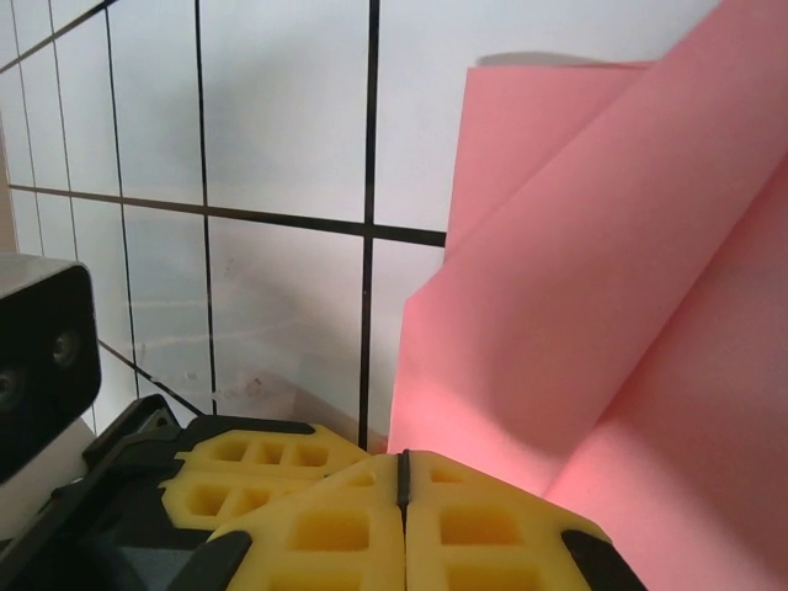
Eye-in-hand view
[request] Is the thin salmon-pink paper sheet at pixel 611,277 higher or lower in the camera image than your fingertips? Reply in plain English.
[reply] The thin salmon-pink paper sheet at pixel 611,277 is higher in the camera image.
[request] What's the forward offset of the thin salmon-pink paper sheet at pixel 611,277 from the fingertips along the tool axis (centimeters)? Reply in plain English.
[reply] That'd be 1.7 cm.
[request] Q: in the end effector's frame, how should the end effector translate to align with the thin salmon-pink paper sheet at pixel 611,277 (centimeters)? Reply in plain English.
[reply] 4.0 cm to the right and 3.5 cm up to line up with the thin salmon-pink paper sheet at pixel 611,277.
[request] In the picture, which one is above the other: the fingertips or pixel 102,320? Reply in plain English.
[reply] In the picture, pixel 102,320 is above the fingertips.
